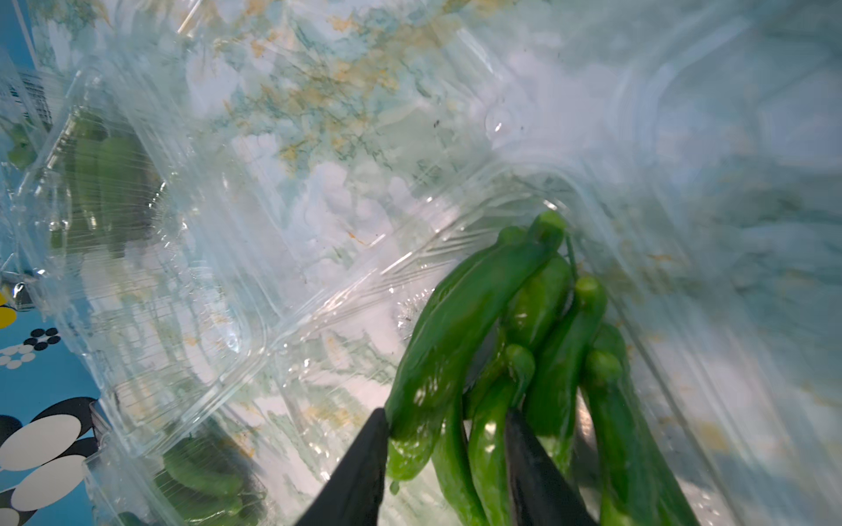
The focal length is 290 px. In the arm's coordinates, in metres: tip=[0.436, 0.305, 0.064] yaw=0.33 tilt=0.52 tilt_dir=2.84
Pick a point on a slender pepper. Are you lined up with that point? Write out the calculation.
Slender pepper: at (551, 397)
Where the gripper would land: (436, 425)
Offset right in the picture ≈ 0.032 m
Offset up in the picture ≈ 0.010 m
Picture right, in the arm's axes = (cos(yaw), sin(yaw)) = (cos(0.33), sin(0.33)) = (0.946, 0.324)
Picture up, in the arm's axes = (-sin(yaw), cos(yaw)) = (-0.324, 0.946)
Move = offset right · picture right + offset up · picture up = 0.032 · (0.946, 0.324) + 0.010 · (-0.324, 0.946) = (0.027, 0.020) m
Goal = tip + move = (0.436, 0.305) + (0.027, 0.020) = (0.463, 0.325) m
Length of the move = √(0.027² + 0.020²) = 0.034 m
Lined up (within 0.02 m)? 0.034 ≥ 0.02, so no
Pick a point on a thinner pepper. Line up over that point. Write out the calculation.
Thinner pepper: at (487, 446)
Where the gripper would land: (436, 425)
Offset right in the picture ≈ 0.017 m
Offset up in the picture ≈ 0.000 m
Picture right, in the arm's axes = (cos(yaw), sin(yaw)) = (cos(0.33), sin(0.33)) = (0.946, 0.324)
Picture up, in the arm's axes = (-sin(yaw), cos(yaw)) = (-0.324, 0.946)
Move = offset right · picture right + offset up · picture up = 0.017 · (0.946, 0.324) + 0.000 · (-0.324, 0.946) = (0.016, 0.006) m
Goal = tip + move = (0.436, 0.305) + (0.016, 0.006) = (0.452, 0.311) m
Length of the move = √(0.016² + 0.006²) = 0.017 m
Lined up to begin with (within 0.02 m)? 0.017 < 0.02, so yes
